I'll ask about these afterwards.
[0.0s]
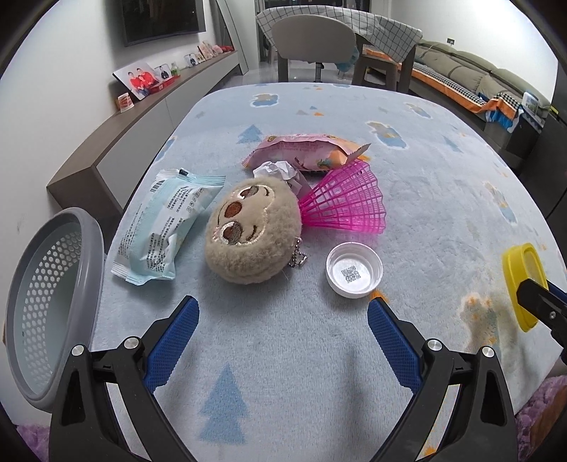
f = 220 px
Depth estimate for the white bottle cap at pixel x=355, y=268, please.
Roughly 6 inches.
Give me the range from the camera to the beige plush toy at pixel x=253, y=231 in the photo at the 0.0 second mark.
Roughly 5 inches.
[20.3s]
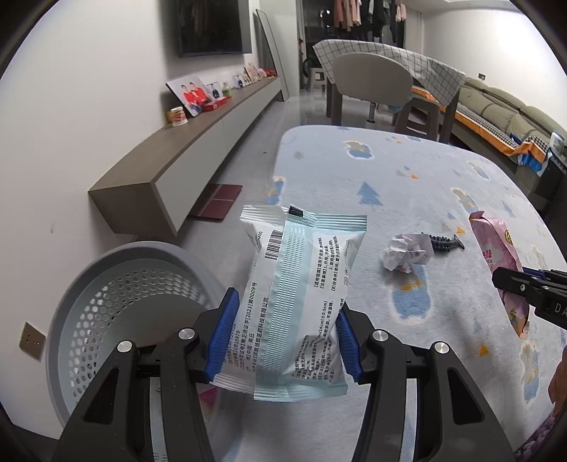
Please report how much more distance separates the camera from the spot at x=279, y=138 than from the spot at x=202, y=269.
Roughly 54 inches.
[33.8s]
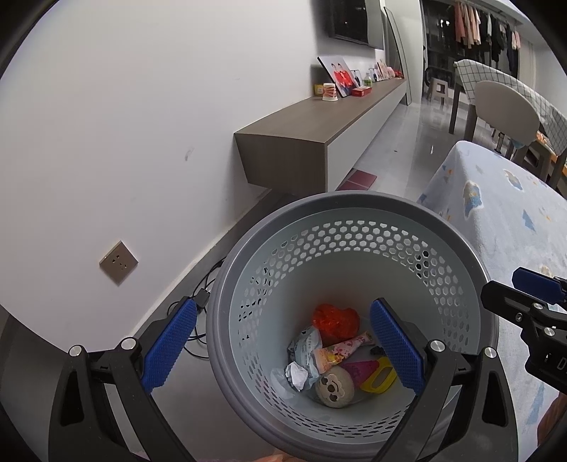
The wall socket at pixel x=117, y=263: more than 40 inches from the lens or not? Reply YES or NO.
NO.
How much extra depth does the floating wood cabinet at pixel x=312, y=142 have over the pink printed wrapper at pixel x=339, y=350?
Roughly 8 inches.
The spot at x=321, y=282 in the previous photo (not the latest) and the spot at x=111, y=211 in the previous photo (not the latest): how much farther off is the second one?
Roughly 18 inches.
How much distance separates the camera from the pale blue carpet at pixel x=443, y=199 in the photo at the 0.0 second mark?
Roughly 8 inches.
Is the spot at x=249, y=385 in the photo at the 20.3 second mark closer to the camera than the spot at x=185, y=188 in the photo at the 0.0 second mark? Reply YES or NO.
YES.
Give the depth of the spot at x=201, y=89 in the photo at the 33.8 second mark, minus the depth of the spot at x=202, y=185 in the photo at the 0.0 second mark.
12 inches.
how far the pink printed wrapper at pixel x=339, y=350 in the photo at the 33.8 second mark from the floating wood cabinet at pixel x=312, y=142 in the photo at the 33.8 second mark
Roughly 19 inches.
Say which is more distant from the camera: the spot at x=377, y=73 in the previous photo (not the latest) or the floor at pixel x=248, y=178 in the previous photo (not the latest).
The floor at pixel x=248, y=178 in the previous photo (not the latest).
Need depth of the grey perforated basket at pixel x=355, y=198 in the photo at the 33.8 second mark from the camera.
Roughly 9 inches.
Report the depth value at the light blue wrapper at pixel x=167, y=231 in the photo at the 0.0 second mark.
Roughly 6 inches.
